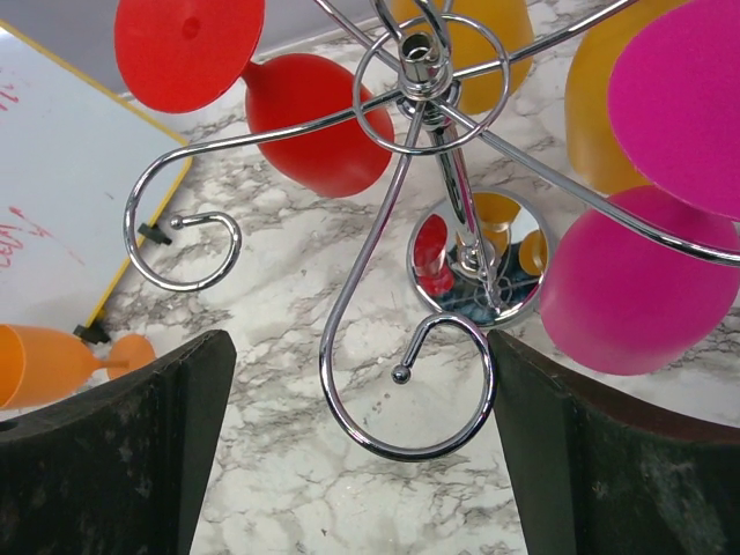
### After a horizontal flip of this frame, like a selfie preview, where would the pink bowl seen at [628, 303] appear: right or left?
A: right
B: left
B

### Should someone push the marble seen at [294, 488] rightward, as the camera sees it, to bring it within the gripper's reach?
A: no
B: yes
B

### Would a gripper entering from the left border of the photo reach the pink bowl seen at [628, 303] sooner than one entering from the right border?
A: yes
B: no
B

